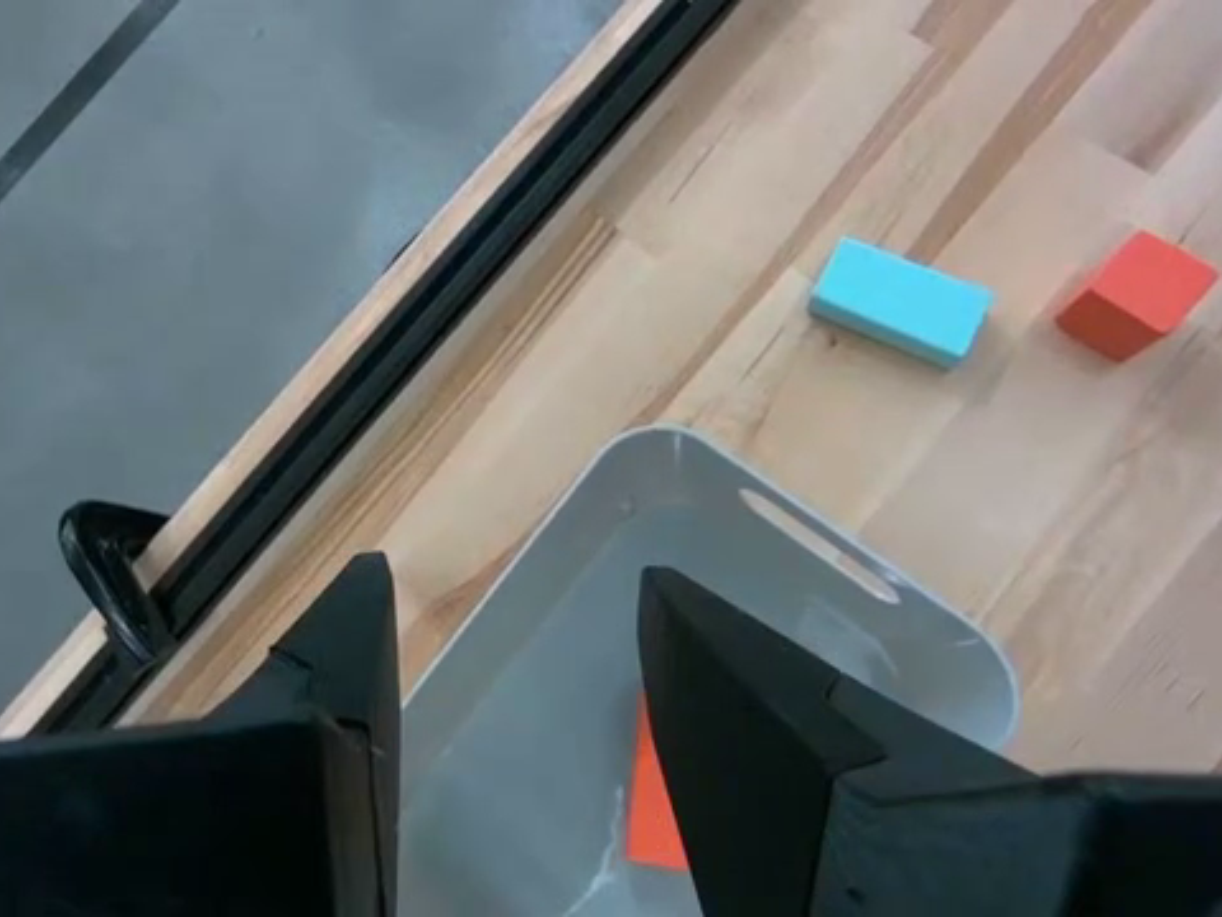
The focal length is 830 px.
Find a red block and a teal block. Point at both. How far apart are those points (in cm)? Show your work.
Red block: pixel (1151, 281), depth ≈ 28.6 cm
Teal block: pixel (882, 294), depth ≈ 31.9 cm
Difference across the image ≈ 8.0 cm
Depth difference = 31.9 - 28.6 = 3.3 cm
Total distance = sqrt(difference across the image^2 + depth difference^2) = sqrt(8.0^2 + 3.3^2) = 8.7 cm
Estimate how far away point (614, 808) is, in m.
0.310
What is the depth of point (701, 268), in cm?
35.0
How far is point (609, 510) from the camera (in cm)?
31.7
